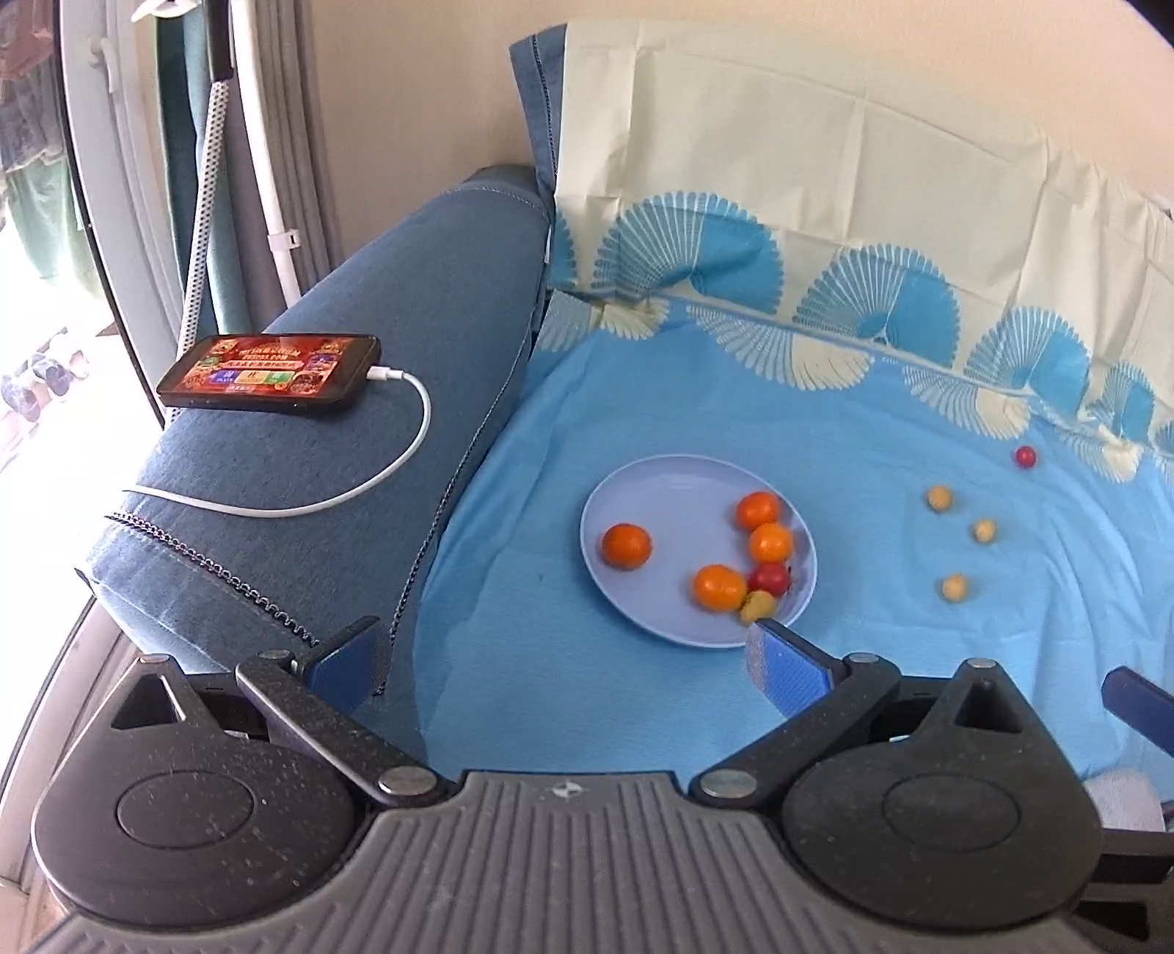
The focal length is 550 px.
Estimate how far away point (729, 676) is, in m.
0.36
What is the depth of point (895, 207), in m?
0.56
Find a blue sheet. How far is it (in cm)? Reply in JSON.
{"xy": [532, 677], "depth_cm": 35.2}
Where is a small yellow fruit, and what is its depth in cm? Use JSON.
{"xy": [955, 588], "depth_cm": 39.4}
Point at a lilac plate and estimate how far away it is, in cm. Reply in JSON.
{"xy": [682, 498], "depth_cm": 46.6}
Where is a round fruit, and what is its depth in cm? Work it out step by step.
Location: (625, 548)
Endpoints: (600, 546), (651, 546)
Size in the image = 651 − 600 = 51 px
Physical size ≈ 3.8 cm
Distance = focal length × physical size / size in the image = 550 × 3.8 / 51 = 41.0 cm
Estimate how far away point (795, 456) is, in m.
0.52
